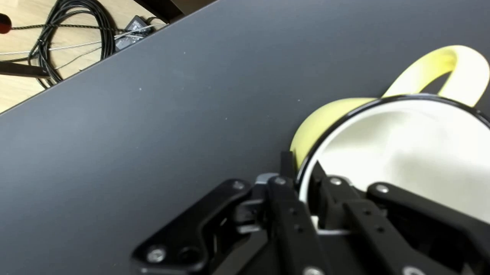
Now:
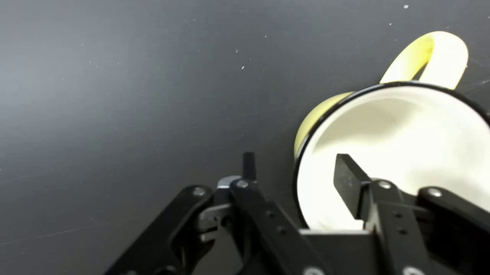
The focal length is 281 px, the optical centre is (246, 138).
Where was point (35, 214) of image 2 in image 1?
out of view
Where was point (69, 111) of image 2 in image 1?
out of view
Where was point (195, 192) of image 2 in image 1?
on the gripper
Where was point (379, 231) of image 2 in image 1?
on the gripper
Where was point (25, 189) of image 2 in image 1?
out of view
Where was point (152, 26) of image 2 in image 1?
hidden
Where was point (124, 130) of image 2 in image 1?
out of view
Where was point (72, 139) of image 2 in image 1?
out of view
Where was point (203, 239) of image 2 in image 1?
on the gripper
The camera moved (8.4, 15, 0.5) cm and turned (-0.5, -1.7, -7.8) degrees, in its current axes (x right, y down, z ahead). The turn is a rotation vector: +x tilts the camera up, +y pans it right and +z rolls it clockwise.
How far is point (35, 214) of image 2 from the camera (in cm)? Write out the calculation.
In image 1: out of view, so can't triangulate
Estimated depth: about 25.5 cm
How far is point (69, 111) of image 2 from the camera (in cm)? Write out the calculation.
In image 1: out of view, so can't triangulate
Estimated depth: about 23.6 cm
